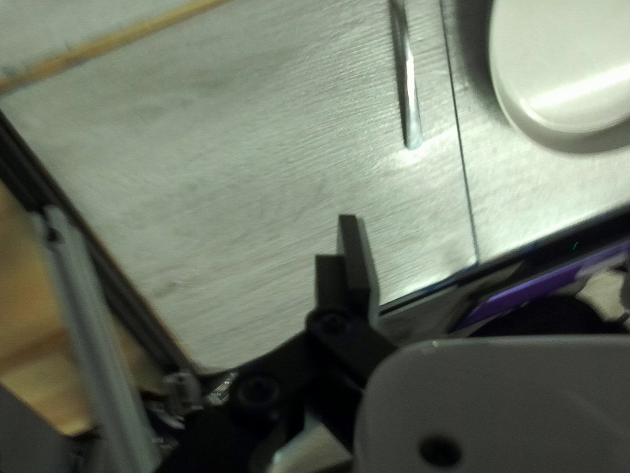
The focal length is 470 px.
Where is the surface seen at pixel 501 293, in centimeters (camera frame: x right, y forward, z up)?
(19.0, 48.5, -5.8)

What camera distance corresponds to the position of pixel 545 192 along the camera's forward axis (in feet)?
1.423

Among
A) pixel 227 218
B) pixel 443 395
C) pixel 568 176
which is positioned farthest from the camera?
pixel 568 176

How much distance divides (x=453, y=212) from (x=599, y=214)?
0.161 metres

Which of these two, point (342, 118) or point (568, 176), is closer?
point (342, 118)

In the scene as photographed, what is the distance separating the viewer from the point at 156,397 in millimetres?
439

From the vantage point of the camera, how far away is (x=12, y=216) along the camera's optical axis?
326 mm

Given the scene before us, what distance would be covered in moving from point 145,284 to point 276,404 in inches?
12.80

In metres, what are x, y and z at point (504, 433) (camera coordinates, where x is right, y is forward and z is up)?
(0.026, 0.066, -0.028)

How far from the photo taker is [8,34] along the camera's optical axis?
10.48 inches

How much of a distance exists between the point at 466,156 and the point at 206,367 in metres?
0.310

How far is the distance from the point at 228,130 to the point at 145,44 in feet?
0.247

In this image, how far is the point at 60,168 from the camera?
0.317 meters

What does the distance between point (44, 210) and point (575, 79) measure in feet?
1.313

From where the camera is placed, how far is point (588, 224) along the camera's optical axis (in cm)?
47.0

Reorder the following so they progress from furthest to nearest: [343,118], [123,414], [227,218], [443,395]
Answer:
[227,218] > [343,118] > [123,414] > [443,395]

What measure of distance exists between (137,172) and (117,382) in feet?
0.476

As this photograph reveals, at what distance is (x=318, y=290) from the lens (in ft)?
0.401

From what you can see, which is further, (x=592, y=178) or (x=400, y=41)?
(x=592, y=178)

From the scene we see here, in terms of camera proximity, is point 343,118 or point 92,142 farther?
point 343,118

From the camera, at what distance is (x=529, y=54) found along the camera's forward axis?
1.130 ft

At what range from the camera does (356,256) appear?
0.121 meters

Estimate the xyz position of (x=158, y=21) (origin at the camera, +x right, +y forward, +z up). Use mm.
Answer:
(-94, 280, 128)
